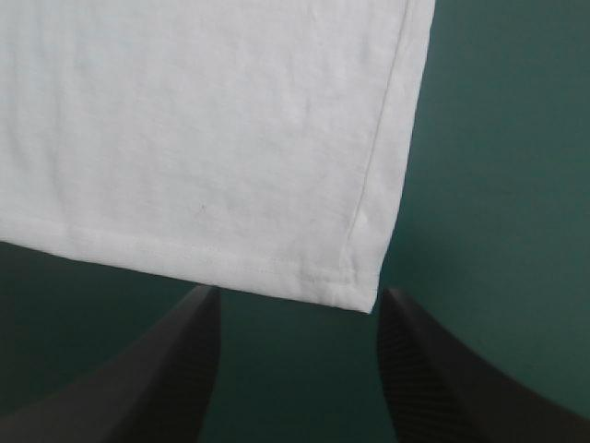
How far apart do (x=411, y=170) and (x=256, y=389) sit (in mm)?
135

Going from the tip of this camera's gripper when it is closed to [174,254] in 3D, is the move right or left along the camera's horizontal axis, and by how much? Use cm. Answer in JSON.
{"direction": "left", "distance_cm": 6.4}

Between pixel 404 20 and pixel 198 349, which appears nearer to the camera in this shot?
pixel 198 349

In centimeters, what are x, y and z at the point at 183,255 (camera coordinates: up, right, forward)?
(-2.9, -5.8, 23.8)

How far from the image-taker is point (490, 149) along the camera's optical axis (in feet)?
0.705

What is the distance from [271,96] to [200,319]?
0.154 metres

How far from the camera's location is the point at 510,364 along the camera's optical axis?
21.3 centimetres

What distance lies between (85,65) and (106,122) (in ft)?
0.109

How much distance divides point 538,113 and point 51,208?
0.829ft

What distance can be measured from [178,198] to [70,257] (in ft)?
0.229

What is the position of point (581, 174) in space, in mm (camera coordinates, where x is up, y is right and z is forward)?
(11, 130, 208)

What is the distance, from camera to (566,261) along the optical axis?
209 mm

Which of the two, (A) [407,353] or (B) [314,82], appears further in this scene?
(B) [314,82]

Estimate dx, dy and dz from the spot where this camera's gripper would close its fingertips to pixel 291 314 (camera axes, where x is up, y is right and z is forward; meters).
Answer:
(-0.026, -0.003, 0.108)

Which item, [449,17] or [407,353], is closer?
[407,353]

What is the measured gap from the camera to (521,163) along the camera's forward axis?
213 millimetres

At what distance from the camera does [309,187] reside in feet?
0.751

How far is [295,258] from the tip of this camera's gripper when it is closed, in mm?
107

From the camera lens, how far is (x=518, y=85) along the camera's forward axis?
21.3 cm

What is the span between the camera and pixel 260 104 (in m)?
0.233

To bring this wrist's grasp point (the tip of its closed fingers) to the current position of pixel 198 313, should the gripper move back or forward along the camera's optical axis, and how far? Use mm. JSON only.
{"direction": "back", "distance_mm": 22}

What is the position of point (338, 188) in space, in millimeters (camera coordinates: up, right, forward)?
(6, 22, 226)

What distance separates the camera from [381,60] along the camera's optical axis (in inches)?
8.73

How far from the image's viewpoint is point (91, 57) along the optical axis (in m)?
0.247

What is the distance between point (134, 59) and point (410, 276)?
0.180m
